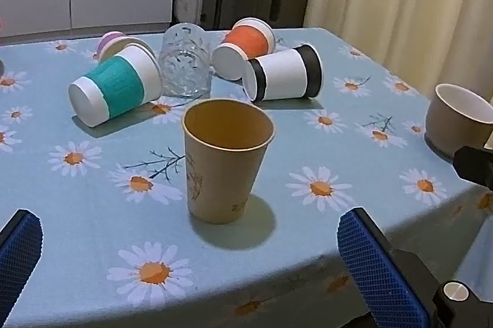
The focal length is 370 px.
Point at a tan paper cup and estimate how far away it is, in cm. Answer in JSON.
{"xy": [226, 157], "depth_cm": 25.5}
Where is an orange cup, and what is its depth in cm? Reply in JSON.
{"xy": [243, 46], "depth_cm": 50.8}
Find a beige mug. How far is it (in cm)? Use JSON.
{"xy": [462, 121], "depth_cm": 35.8}
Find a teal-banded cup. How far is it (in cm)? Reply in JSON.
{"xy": [115, 91], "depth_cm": 39.0}
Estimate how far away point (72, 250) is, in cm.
26.3
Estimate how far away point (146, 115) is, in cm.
43.5
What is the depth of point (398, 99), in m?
0.53
